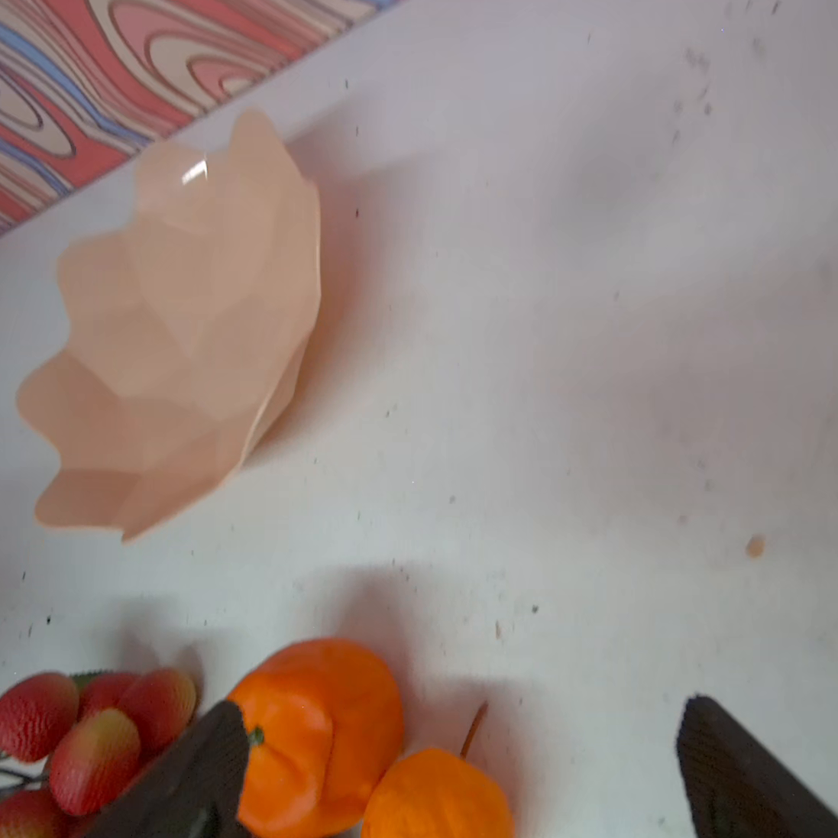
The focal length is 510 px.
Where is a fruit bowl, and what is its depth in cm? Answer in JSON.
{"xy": [191, 294], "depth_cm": 37.8}
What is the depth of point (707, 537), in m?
0.206
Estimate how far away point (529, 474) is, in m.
0.246
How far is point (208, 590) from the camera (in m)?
0.320
